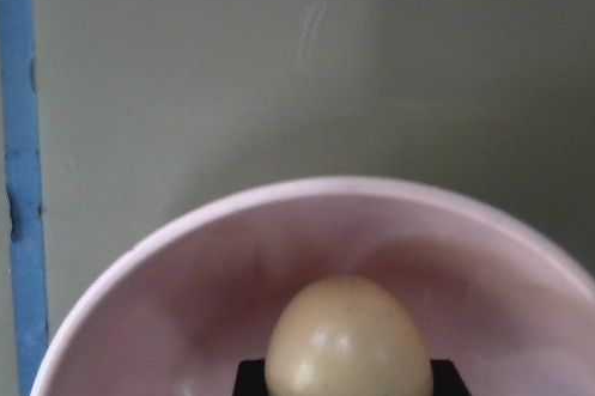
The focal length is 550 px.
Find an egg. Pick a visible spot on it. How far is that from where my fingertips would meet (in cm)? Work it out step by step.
Where the fingertips would meet: at (345, 393), depth ≈ 16.0 cm
Egg: at (348, 375), depth ≈ 12.0 cm
Ahead = object depth - fingertip depth = 12.0 - 16.0 = -4.0 cm
Right of the fingertips ≈ -0.2 cm
Down from the fingertips ≈ -1.9 cm
Straight-line distance = sqrt(ahead^2 + right^2 + down^2) = sqrt((-4.0)^2 + (-0.2)^2 + (-1.9)^2) = 4.4 cm
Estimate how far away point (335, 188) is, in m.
0.102
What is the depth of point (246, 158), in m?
0.156
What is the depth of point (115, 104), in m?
0.154
